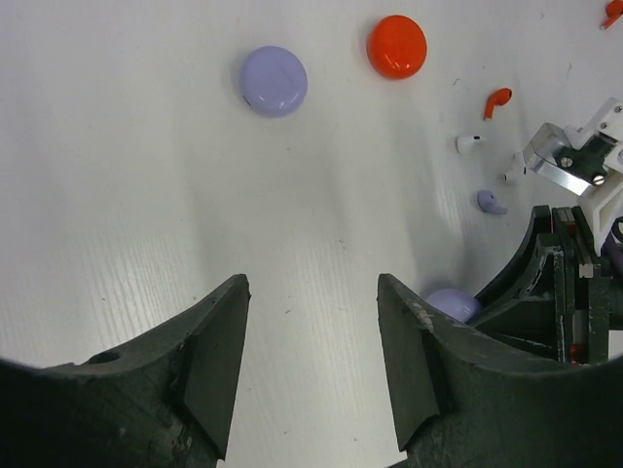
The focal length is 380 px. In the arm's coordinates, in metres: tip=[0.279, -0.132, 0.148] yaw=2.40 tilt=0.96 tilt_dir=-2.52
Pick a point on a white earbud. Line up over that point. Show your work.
White earbud: at (470, 143)
Spot straight below the gripper: (260, 268)
Gap right in the picture ≈ 0.178 m
Gap up in the picture ≈ 0.103 m
Picture right, in the arm's axes = (cos(yaw), sin(yaw)) = (cos(2.40), sin(2.40)) = (-0.737, 0.675)
Picture up, in the arm's axes = (-sin(yaw), cos(yaw)) = (-0.675, -0.737)
Move = gap right × picture right + gap up × picture up = 0.178 × (-0.737, 0.675) + 0.103 × (-0.675, -0.737) = (-0.201, 0.044) m
New position = tip + move = (0.279, -0.132) + (-0.201, 0.044) = (0.078, -0.088) m
Length of the move = √((-0.201)² + 0.044²) = 0.206 m
Already lined up (within 0.02 m)? 0.206 ≥ 0.02, so no
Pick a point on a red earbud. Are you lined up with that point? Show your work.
Red earbud: at (496, 101)
Spot straight below the gripper: (260, 268)
Gap right in the picture ≈ 0.211 m
Gap up in the picture ≈ 0.146 m
Picture right, in the arm's axes = (cos(yaw), sin(yaw)) = (cos(2.40), sin(2.40)) = (-0.737, 0.675)
Picture up, in the arm's axes = (-sin(yaw), cos(yaw)) = (-0.675, -0.737)
Move = gap right × picture right + gap up × picture up = 0.211 × (-0.737, 0.675) + 0.146 × (-0.675, -0.737) = (-0.254, 0.035) m
New position = tip + move = (0.279, -0.132) + (-0.254, 0.035) = (0.025, -0.097) m
Length of the move = √((-0.254)² + 0.035²) = 0.256 m
Lined up (within 0.02 m)? 0.256 ≥ 0.02, so no
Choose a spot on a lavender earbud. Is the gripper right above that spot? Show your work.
Lavender earbud: at (492, 204)
Spot straight below the gripper: (260, 268)
Gap right in the picture ≈ 0.203 m
Gap up in the picture ≈ 0.053 m
Picture right, in the arm's axes = (cos(yaw), sin(yaw)) = (cos(2.40), sin(2.40)) = (-0.737, 0.675)
Picture up, in the arm's axes = (-sin(yaw), cos(yaw)) = (-0.675, -0.737)
Move = gap right × picture right + gap up × picture up = 0.203 × (-0.737, 0.675) + 0.053 × (-0.675, -0.737) = (-0.185, 0.098) m
New position = tip + move = (0.279, -0.132) + (-0.185, 0.098) = (0.094, -0.034) m
Length of the move = √((-0.185)² + 0.098²) = 0.209 m
Lined up (within 0.02 m)? 0.209 ≥ 0.02, so no
